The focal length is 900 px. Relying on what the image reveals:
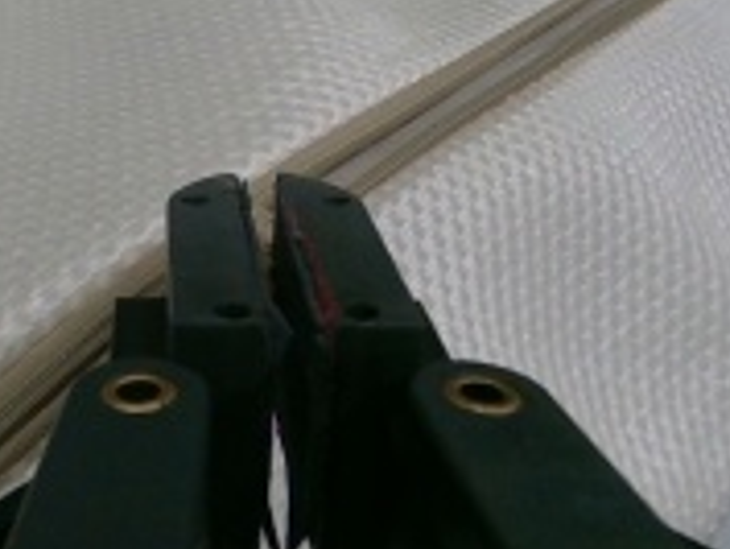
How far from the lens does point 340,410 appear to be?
81mm

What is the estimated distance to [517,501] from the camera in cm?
6.5

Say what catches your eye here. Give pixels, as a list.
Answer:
- zipper (447, 97)

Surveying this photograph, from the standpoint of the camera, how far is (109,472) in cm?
6.3

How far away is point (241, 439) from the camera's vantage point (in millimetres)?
80

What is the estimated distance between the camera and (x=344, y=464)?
8.2 cm
